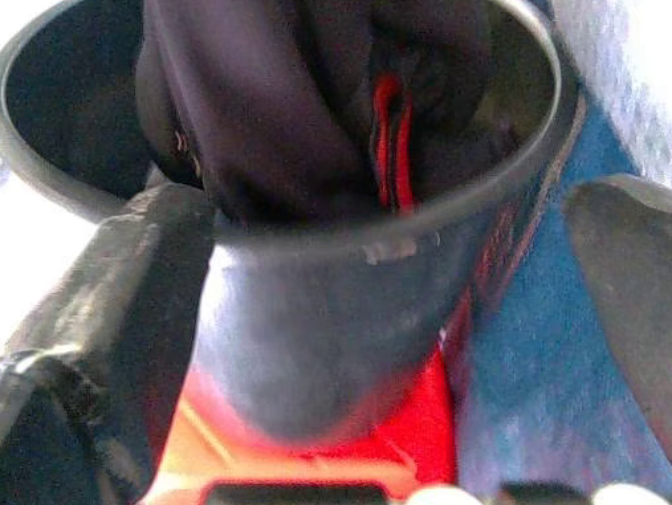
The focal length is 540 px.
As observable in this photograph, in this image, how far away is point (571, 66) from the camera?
0.23 meters

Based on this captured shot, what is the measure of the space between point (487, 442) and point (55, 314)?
336 millimetres

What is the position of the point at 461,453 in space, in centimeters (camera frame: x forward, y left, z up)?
(37.8, -8.7, -14.0)

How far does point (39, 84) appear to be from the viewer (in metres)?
0.27

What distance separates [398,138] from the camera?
242 mm

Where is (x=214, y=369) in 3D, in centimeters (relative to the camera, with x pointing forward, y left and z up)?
(30.2, 6.9, -6.6)

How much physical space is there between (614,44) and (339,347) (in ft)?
0.56

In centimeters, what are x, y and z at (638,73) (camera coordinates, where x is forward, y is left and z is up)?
(18.5, -10.6, 6.3)

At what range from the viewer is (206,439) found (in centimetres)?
40.6

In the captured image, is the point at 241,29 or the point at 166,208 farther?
the point at 241,29

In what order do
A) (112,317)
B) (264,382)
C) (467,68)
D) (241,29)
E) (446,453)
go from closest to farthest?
1. (112,317)
2. (241,29)
3. (467,68)
4. (264,382)
5. (446,453)

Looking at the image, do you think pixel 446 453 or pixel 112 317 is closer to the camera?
pixel 112 317

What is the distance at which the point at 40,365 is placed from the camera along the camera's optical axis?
0.183 ft

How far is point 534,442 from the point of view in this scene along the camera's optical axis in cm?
29.6

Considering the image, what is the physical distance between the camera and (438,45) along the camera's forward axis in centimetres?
21.6

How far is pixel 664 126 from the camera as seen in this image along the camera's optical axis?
0.17 m

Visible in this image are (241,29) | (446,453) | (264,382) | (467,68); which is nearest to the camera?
(241,29)

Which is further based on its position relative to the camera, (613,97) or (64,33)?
(64,33)

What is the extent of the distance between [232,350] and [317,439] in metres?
0.13

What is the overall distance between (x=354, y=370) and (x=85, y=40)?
0.783 feet

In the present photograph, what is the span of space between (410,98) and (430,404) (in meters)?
0.24

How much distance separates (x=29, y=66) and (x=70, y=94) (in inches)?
1.38

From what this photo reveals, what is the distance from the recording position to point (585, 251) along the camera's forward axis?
101 mm
